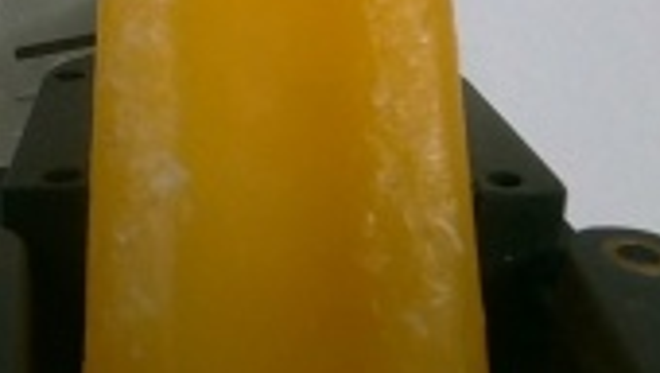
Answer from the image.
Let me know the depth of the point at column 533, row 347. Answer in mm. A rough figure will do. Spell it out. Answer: Ninety millimetres
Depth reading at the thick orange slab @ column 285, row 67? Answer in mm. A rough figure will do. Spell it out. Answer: Seventy-seven millimetres
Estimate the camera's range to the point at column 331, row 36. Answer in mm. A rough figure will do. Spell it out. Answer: Seventy-eight millimetres
